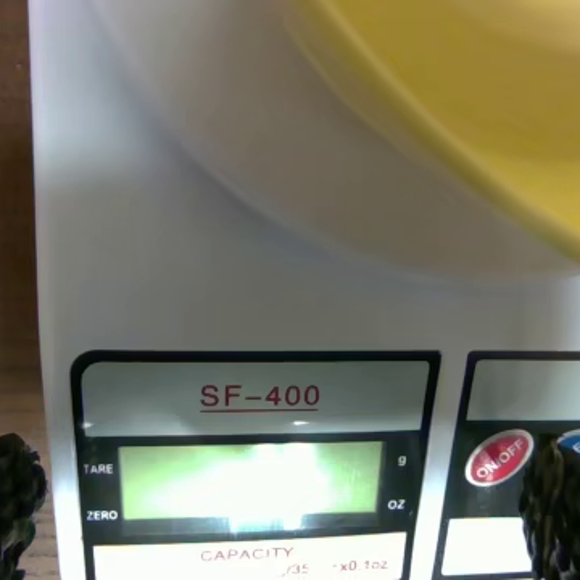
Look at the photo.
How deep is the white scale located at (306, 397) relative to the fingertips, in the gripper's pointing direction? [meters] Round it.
Around 0.01 m
